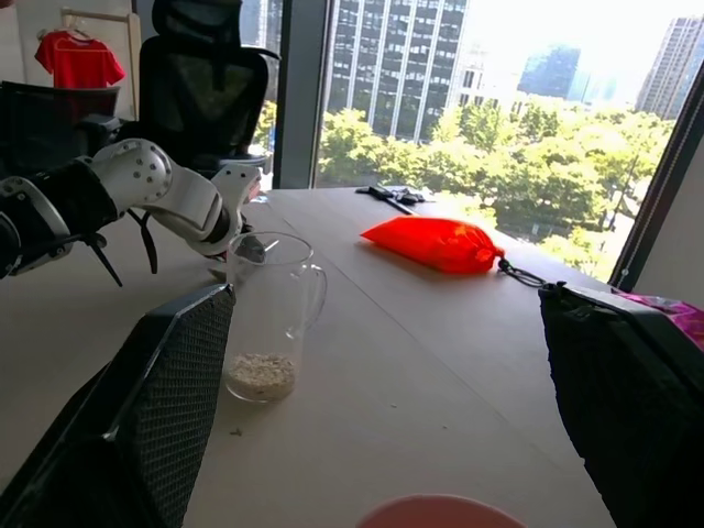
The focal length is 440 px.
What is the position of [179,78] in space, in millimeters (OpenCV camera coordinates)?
(-453, -513, 1155)

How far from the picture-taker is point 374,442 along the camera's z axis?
1.091ft

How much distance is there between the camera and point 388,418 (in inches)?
14.07

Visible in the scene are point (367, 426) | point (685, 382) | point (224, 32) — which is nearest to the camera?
point (685, 382)

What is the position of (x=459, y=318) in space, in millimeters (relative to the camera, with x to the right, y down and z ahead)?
(132, 59, 517)

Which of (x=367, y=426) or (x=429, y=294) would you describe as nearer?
(x=367, y=426)

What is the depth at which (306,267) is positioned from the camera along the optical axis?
33.7 cm

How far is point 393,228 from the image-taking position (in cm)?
65.8

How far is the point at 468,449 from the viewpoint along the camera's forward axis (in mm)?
337

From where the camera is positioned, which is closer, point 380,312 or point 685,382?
point 685,382

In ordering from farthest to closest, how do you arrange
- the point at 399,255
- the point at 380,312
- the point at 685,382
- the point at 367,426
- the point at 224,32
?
the point at 224,32 > the point at 399,255 > the point at 380,312 > the point at 367,426 > the point at 685,382

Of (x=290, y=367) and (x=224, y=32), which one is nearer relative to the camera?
(x=290, y=367)

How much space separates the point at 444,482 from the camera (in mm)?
307

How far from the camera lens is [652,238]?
0.779 m

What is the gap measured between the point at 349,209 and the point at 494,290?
33.4 centimetres

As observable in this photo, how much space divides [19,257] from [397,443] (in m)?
0.316

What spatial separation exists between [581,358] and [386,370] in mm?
342

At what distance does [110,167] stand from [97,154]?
0.023m

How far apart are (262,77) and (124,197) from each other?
0.900 meters

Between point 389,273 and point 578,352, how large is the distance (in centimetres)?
52.8

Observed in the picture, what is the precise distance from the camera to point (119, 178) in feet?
1.192

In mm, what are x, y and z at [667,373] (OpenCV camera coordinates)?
(46, 15, 63)

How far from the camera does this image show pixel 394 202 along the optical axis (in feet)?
2.852
